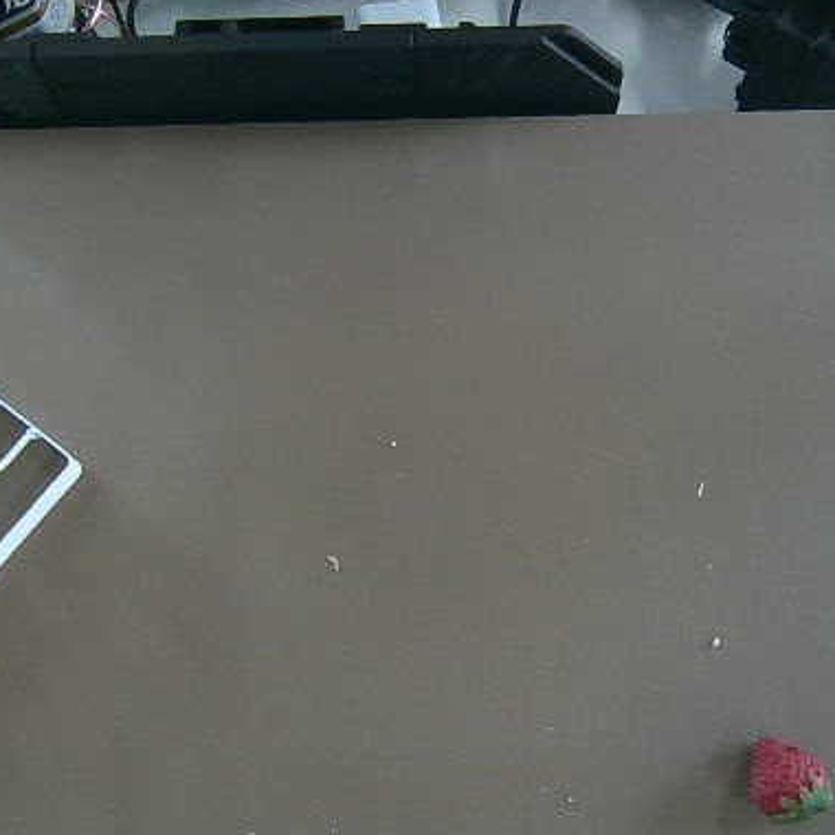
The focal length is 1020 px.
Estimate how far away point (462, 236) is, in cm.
51.8
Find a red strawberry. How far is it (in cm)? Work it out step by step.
Pixel: (789, 783)
Edge pixels: (791, 746), (791, 822)
Apparent size = 822 - 746 = 76 px
Physical size ~ 3.1 cm
Distance = focal length * physical size / apparent size = 1020 * 3.1 / 76 = 41.6 cm
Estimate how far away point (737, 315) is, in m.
0.507
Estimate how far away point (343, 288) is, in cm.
51.1
